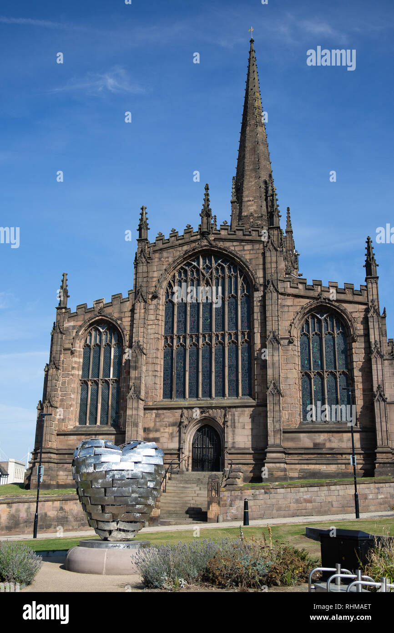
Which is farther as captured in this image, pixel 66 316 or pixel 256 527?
pixel 66 316

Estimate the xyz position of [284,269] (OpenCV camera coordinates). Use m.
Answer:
(5.36, -2.88, 35.41)

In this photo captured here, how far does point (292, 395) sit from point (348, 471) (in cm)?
494

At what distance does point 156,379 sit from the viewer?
115 ft

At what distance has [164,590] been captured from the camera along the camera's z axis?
1097 cm

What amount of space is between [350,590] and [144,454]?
6161 millimetres

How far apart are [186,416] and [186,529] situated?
11.4m

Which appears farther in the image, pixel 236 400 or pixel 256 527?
pixel 236 400

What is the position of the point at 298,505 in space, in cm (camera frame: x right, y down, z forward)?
(449, 836, 2564)

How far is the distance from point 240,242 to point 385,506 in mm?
17274

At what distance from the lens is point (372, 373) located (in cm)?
3100

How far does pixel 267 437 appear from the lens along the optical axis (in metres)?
31.6

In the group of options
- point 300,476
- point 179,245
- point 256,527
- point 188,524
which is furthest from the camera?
point 179,245

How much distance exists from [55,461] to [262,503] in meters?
14.6

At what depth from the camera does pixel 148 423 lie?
112 ft

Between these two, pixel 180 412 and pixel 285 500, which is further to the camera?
pixel 180 412

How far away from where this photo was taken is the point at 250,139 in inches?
1788

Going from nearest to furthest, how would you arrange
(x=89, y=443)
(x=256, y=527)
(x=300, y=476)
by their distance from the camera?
(x=89, y=443)
(x=256, y=527)
(x=300, y=476)

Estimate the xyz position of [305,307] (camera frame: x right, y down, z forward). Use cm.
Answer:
(622, -54, 3328)

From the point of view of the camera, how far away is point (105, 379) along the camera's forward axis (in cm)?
3619

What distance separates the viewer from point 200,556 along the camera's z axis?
12117 millimetres

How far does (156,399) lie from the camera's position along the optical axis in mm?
34812

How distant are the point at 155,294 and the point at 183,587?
26.0m
